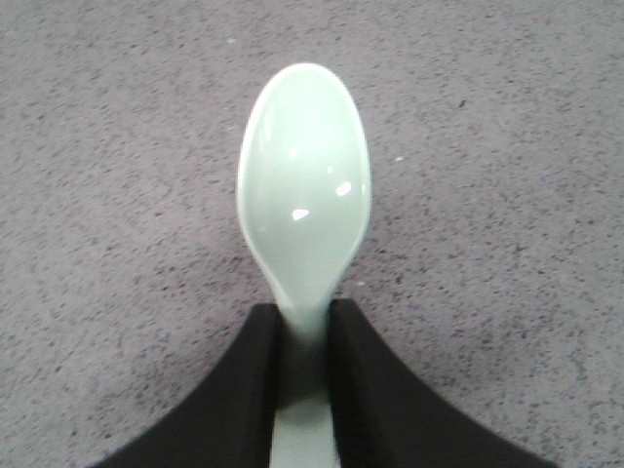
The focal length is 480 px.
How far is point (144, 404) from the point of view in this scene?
0.248m

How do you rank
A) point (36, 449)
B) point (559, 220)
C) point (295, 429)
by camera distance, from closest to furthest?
point (295, 429) → point (36, 449) → point (559, 220)

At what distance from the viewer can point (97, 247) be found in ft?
0.904

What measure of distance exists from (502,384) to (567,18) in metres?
0.239

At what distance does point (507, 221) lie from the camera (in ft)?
0.901

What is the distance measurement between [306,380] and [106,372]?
180 mm

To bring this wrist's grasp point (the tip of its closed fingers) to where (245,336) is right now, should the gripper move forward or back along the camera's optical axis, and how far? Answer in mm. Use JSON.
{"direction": "back", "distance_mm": 23}

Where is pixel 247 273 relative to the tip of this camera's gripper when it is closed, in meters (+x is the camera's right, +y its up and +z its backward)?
(-0.030, -0.003, -0.147)

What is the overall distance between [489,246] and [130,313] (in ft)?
0.658

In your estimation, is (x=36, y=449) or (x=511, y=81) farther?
(x=511, y=81)

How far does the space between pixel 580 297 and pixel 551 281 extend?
0.65 inches

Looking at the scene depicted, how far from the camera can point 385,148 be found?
29.2 centimetres

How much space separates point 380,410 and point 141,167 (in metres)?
0.249

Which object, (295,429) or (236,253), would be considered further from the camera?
(236,253)

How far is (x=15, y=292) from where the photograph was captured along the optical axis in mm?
268

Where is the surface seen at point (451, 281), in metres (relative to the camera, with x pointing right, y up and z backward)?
(0.082, -0.037, -0.264)

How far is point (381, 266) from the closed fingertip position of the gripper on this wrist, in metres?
0.154

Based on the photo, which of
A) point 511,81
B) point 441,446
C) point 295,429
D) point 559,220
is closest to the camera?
point 441,446

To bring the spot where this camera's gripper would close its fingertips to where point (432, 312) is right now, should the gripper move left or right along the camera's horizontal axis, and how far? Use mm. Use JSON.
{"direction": "right", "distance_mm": 70}

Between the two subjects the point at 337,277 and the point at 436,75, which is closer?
the point at 337,277

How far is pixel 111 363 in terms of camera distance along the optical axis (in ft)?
0.836

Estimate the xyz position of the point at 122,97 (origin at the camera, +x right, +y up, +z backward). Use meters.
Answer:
(-0.113, 0.074, -0.308)

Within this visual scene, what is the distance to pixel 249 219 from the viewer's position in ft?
0.389

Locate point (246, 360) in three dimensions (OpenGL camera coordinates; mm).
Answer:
(-10, -27, -89)

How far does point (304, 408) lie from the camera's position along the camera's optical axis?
0.368 feet

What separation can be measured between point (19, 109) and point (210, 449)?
0.311 m

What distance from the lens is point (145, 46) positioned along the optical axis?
12.64 inches
